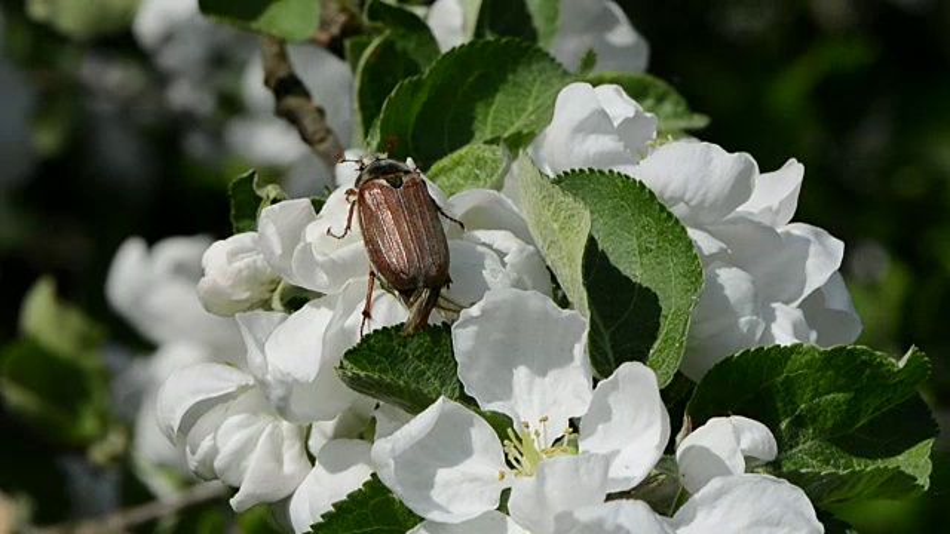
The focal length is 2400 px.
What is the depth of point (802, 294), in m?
0.387
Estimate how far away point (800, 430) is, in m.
0.374
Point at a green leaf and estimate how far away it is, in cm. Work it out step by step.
Location: (830, 417)
Endpoints: (705, 376), (928, 450)
Size in pixels = sqrt((928 - 705)^2 + (450 - 376)^2) = 235 px
Real size ≈ 3.6 cm
Distance from the camera = focal length * real size / size in pixels = 2400 * 3.6 / 235 = 36.8 cm
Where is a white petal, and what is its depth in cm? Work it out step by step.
Location: (524, 358)
Endpoints: (471, 307), (584, 413)
Size in pixels = sqrt((584 - 471)^2 + (413 - 307)^2) = 155 px
Real size ≈ 2.3 cm
Distance from the camera = focal length * real size / size in pixels = 2400 * 2.3 / 155 = 35.6 cm
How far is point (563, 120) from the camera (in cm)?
39.3
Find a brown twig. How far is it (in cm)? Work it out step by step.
Location: (297, 103)
Endpoints: (261, 37), (334, 163)
Size in pixels = sqrt((334 - 261)^2 + (163 - 37)^2) = 146 px
Real size ≈ 2.9 cm
Distance from the camera = focal length * real size / size in pixels = 2400 * 2.9 / 146 = 47.7 cm
